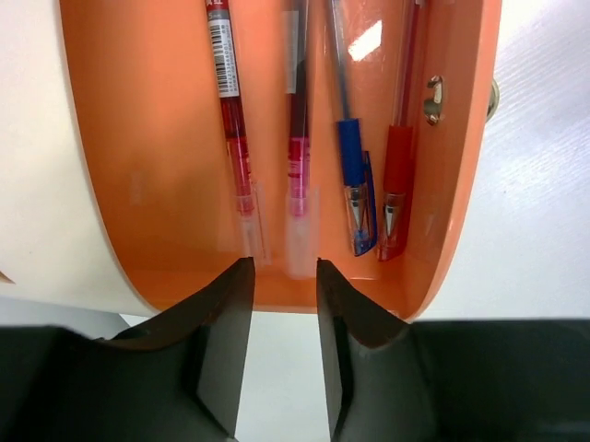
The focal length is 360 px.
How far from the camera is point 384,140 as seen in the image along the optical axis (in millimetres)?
159

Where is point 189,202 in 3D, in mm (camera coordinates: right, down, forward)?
(-53, -9, 176)

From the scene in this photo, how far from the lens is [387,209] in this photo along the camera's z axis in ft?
0.552

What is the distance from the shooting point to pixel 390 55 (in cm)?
14.7

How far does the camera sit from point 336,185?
167 millimetres

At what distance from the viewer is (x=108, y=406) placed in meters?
0.047

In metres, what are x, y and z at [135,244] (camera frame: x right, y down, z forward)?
(-0.084, 0.012, 0.184)

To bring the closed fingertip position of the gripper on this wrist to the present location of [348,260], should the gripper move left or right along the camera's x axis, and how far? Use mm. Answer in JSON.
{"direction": "right", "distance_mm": 31}

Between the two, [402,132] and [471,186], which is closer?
[471,186]

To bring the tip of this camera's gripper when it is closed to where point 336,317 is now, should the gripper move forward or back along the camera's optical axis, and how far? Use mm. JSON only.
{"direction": "back", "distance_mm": 62}

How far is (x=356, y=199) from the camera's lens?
0.547ft

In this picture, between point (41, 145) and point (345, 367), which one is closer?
point (345, 367)

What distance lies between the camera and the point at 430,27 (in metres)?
0.135

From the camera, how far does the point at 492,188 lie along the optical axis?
13.14 inches

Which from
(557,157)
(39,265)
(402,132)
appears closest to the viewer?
(39,265)

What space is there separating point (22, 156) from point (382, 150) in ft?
0.427

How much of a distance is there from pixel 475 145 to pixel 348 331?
57 millimetres

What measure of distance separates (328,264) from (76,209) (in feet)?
0.273

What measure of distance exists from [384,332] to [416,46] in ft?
0.393

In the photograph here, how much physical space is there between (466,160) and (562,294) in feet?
1.186

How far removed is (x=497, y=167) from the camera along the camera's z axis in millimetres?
326

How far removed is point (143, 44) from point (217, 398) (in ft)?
0.466

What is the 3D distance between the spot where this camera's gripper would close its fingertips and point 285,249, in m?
0.031

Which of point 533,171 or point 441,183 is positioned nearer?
point 441,183

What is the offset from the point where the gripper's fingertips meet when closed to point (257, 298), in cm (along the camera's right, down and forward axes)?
(-1.3, 1.9, 2.4)

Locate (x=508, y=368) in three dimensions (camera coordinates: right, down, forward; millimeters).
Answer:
(18, 13, 31)

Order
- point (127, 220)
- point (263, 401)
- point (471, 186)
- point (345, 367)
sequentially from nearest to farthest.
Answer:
point (345, 367)
point (471, 186)
point (127, 220)
point (263, 401)
